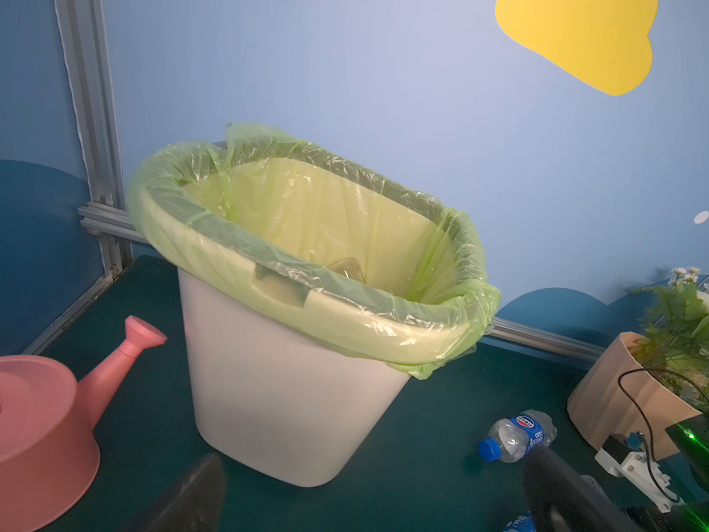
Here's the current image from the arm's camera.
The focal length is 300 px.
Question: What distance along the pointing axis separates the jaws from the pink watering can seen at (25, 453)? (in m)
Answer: 0.085 metres

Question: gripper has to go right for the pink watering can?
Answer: No

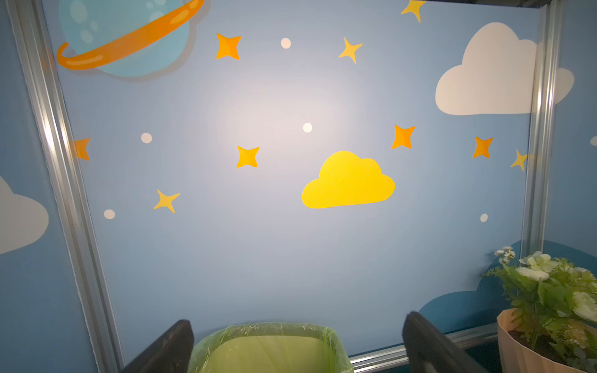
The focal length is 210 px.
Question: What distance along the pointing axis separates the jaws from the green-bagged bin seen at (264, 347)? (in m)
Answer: 0.176 metres

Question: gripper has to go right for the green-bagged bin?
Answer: No

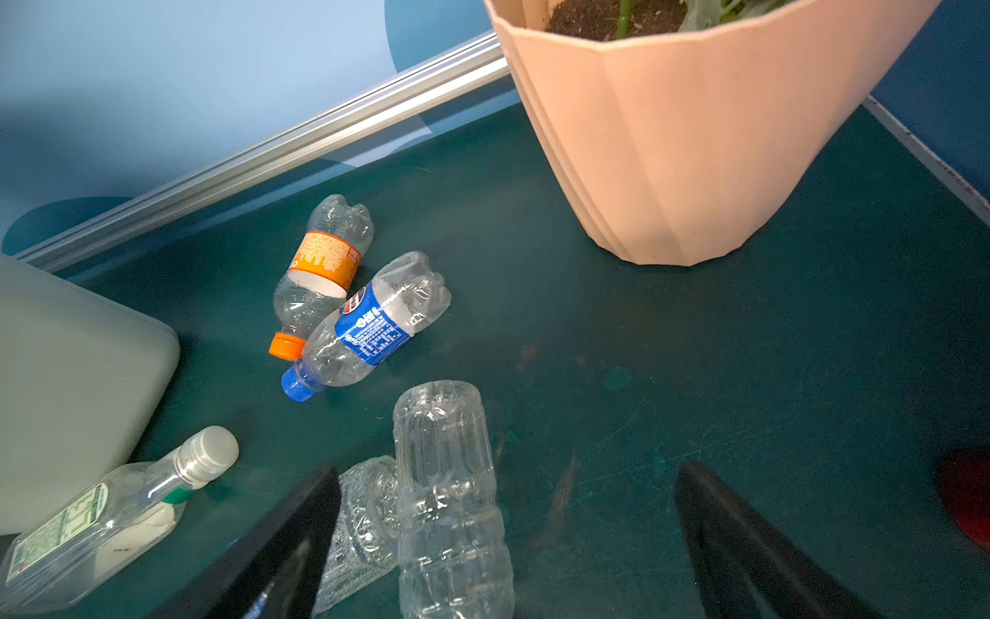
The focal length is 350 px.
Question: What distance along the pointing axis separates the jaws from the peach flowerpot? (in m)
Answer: 0.089 metres

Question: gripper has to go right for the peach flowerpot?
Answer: Yes

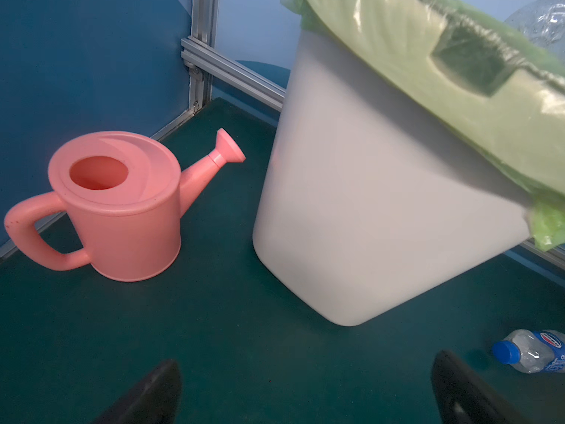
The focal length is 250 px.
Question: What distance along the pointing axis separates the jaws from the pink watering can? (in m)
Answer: 0.135 metres

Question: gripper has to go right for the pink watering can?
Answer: No

